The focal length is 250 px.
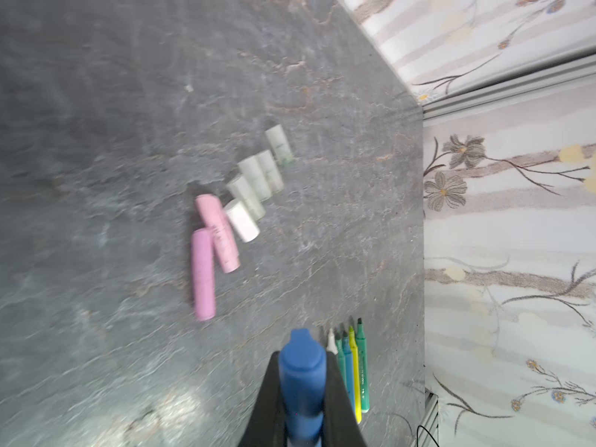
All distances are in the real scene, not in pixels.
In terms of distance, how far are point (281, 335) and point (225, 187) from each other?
0.143 meters

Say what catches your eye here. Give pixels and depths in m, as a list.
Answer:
- stubby blue cap (302, 373): 0.060 m

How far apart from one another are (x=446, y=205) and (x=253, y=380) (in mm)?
645

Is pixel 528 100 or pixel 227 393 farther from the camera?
pixel 528 100

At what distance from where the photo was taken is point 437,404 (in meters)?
0.660

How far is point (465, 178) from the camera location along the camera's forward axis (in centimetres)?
63.4

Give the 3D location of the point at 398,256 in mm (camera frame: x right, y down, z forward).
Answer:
(194, 59, 478)

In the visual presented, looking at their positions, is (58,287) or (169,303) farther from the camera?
(169,303)

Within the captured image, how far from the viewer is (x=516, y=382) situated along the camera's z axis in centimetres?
56.4

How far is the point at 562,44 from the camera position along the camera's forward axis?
18.70 inches

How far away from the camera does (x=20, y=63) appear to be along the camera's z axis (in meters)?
0.122

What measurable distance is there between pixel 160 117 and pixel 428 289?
0.732m

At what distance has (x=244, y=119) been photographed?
217 mm

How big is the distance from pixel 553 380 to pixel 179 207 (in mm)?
791

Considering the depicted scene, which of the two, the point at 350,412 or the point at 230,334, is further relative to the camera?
the point at 230,334

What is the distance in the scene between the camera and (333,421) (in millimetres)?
63

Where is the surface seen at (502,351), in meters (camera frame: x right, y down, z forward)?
(0.484, 0.283, 0.581)

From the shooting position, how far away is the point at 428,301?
27.11 inches
